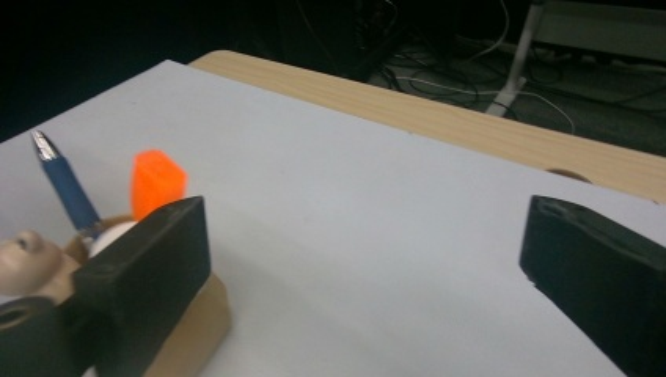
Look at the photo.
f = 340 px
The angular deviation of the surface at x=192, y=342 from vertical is 3 degrees.
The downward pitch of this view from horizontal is 45 degrees.
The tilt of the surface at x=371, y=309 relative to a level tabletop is 0 degrees.
